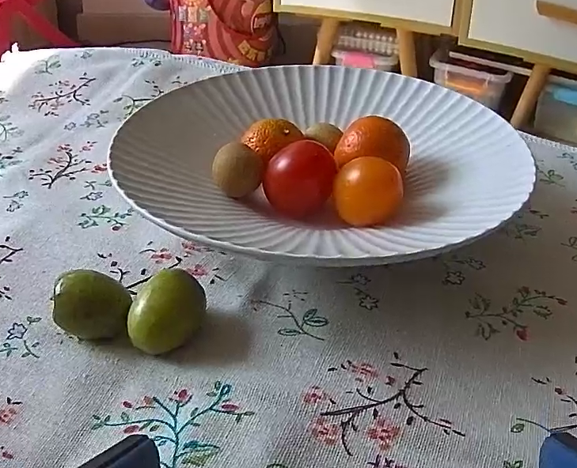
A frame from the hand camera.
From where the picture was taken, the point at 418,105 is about 342mm away.
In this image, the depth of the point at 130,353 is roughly 220mm.
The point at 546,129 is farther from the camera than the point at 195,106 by 812mm.
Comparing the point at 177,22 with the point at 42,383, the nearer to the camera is the point at 42,383.
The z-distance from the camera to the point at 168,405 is 200mm.
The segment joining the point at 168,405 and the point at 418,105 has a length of 232mm.
